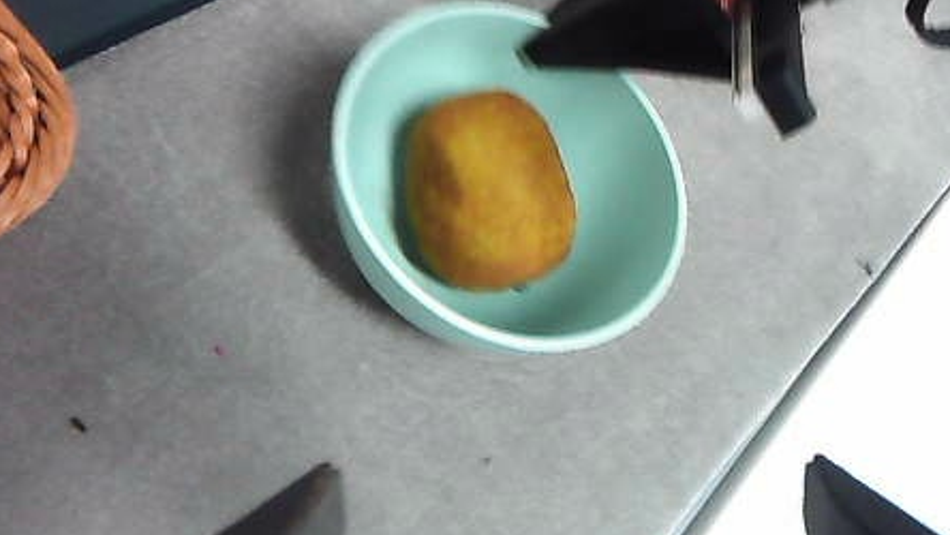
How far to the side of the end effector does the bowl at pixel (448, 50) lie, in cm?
4.6 centimetres left
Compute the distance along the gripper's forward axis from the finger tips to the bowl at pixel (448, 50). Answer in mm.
237 millimetres
